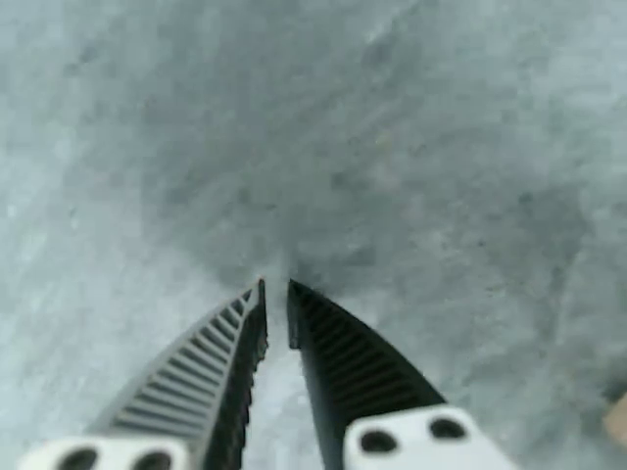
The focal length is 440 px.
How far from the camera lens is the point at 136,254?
136mm

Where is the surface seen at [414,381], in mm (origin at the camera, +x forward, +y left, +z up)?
(86, -20, -28)

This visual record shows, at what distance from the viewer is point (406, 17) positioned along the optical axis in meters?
0.103

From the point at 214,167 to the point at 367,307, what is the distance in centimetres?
6.0

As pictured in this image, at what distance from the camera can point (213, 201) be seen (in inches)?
4.96

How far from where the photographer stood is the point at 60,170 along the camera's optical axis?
0.132 metres

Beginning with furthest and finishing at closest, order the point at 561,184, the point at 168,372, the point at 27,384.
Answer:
the point at 27,384
the point at 561,184
the point at 168,372

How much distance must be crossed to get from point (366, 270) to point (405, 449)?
63 mm

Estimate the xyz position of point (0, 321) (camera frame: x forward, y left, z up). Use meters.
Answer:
(0.151, 0.107, -0.028)

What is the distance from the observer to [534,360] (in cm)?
13.1

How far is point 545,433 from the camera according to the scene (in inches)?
5.49

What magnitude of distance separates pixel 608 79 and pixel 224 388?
11.0 cm

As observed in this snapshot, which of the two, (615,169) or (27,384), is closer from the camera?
(615,169)

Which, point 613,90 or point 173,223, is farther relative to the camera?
point 173,223

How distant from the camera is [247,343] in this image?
4.12 inches

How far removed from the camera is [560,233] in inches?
4.60

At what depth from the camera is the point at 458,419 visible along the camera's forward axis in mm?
75

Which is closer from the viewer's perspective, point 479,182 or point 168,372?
point 168,372

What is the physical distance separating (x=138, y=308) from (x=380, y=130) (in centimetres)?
9.5

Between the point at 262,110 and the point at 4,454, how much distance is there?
0.560 ft

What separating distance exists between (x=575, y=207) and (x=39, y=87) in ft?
0.487

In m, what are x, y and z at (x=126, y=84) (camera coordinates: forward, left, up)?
(0.121, 0.051, 0.042)

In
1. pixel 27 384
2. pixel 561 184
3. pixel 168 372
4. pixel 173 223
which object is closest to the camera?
pixel 168 372
